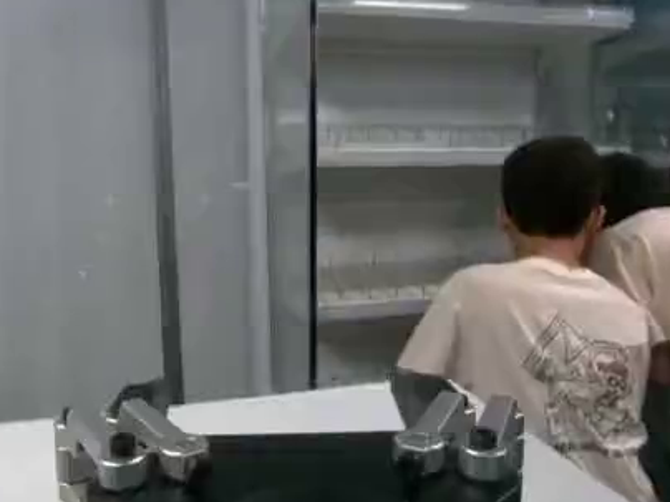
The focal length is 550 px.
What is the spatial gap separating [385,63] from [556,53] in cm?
57.3

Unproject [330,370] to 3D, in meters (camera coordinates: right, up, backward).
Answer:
(-0.018, -0.373, -1.714)

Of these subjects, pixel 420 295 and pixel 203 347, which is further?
pixel 203 347

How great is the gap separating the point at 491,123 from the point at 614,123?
353 mm

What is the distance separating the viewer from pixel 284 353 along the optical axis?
1.477 metres

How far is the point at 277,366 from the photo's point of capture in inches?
62.56

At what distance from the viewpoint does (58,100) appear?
1.662 meters

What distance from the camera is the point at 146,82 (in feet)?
5.729

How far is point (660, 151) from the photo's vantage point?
5.386 ft

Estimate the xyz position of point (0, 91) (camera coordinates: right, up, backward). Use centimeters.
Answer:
(-103.5, 49.5, -160.2)

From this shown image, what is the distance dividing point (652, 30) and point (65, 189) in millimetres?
1795

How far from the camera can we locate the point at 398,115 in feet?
5.873

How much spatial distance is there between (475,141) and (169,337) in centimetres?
121.7

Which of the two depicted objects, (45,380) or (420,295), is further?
(45,380)

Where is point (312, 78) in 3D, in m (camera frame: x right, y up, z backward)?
(-0.050, 0.355, -1.151)

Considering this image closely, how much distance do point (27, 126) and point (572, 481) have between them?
1.744 metres

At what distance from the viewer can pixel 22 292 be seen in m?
1.678

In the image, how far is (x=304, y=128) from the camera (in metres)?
1.209

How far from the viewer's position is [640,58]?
66.65 inches

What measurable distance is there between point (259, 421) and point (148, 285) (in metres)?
1.349
